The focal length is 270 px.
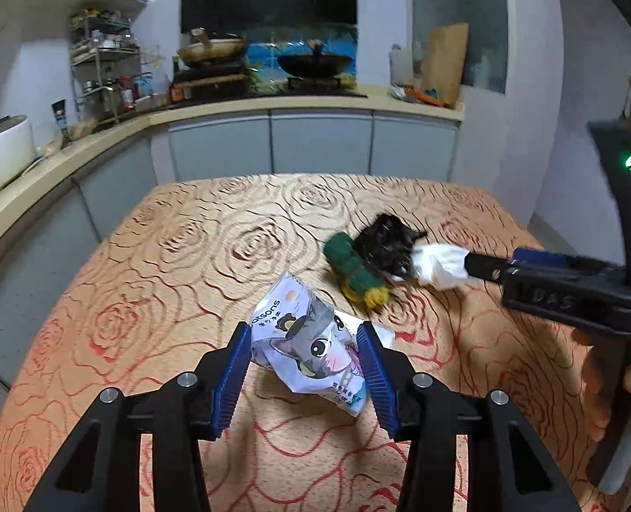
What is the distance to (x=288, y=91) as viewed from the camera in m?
0.901

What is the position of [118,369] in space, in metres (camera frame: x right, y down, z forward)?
(-0.156, 0.090, 0.160)

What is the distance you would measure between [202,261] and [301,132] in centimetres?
73.6

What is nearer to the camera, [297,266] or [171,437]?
[171,437]

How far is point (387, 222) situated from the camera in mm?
207

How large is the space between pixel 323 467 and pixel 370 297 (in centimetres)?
12.8

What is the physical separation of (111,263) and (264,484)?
295 millimetres

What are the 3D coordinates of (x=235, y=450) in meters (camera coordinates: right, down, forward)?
(-0.047, 0.118, 0.128)

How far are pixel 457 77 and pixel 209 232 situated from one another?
1080 mm

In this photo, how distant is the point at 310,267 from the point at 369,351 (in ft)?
0.569

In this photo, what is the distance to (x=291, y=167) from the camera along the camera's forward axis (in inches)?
36.78

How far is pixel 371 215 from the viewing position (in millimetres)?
351

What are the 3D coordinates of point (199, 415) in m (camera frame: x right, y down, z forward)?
(-0.031, 0.043, 0.059)

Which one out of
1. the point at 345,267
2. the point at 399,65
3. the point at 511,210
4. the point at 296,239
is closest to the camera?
the point at 345,267

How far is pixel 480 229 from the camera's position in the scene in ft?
1.108

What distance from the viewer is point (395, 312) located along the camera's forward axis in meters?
0.221

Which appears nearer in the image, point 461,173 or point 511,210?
point 511,210

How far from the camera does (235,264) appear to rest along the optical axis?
0.876ft

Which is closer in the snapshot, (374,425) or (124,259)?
(374,425)

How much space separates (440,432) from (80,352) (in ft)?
0.885

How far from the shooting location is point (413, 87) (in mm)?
1158

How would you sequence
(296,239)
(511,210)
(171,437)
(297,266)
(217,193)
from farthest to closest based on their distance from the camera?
(511,210) → (217,193) → (296,239) → (297,266) → (171,437)

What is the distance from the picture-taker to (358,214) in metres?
0.353
